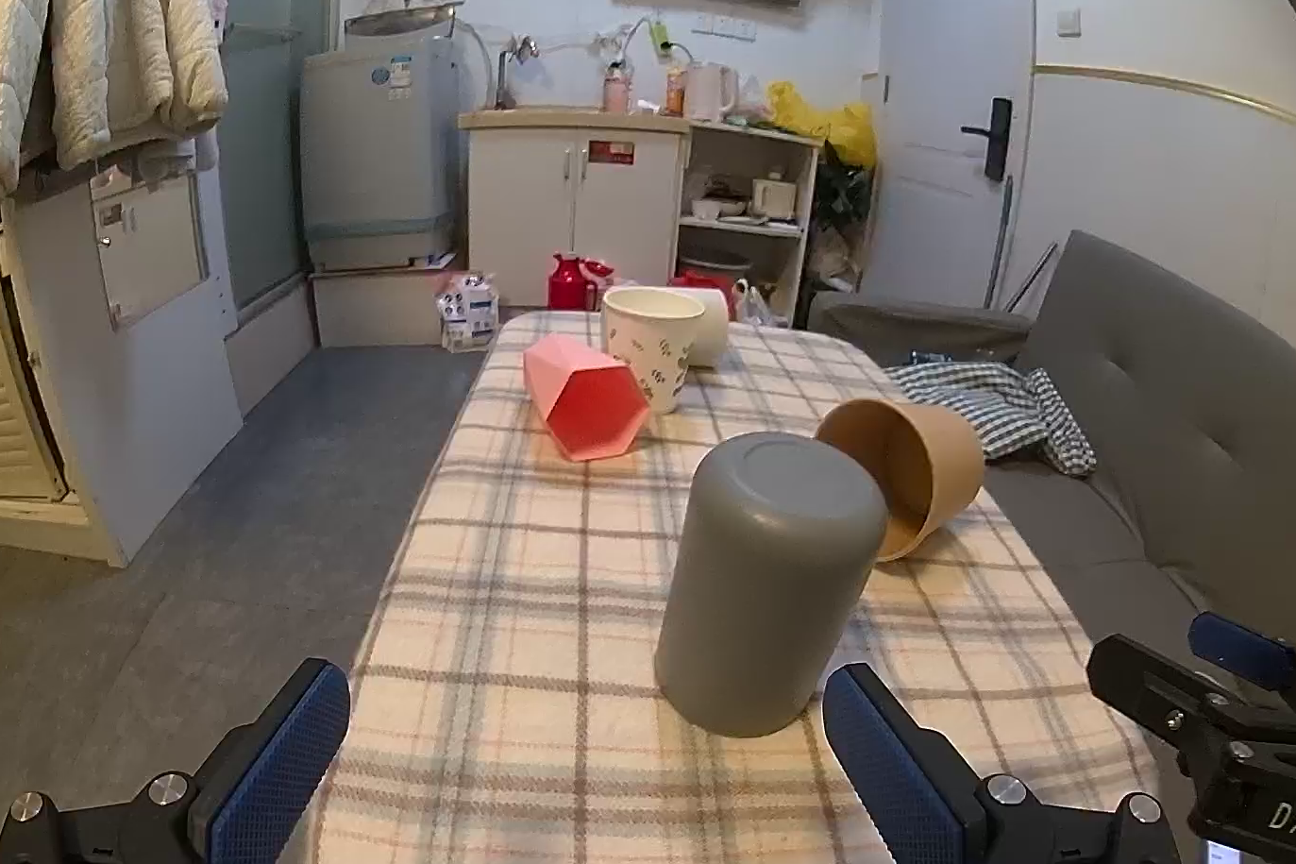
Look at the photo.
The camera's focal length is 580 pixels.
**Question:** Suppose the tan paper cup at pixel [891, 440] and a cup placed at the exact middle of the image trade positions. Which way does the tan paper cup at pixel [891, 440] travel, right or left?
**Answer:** left

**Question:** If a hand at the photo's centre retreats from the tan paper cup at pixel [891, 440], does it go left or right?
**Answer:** left

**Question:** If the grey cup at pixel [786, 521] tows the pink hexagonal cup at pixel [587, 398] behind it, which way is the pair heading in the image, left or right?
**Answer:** right

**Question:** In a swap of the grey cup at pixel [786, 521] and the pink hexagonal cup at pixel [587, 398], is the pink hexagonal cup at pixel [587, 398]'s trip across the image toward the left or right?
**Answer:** right

